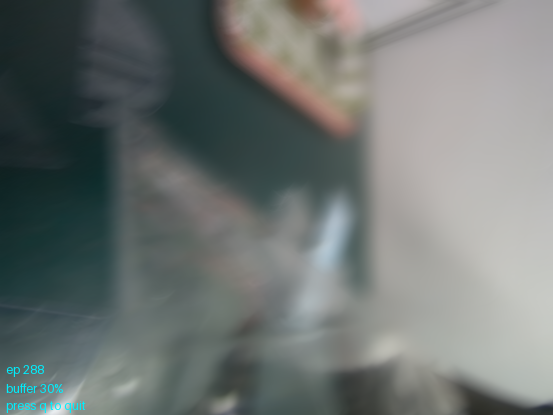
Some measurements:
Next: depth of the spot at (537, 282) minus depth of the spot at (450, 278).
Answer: -9.3cm
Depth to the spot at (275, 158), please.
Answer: 28.6cm
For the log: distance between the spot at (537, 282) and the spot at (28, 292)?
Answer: 67.7cm
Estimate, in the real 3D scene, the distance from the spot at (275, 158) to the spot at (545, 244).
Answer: 51.5cm
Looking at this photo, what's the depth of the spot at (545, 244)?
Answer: 38.7cm
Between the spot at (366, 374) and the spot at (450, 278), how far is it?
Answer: 56.7cm
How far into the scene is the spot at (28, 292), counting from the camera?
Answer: 13.7cm
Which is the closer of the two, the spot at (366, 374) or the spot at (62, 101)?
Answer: the spot at (366, 374)
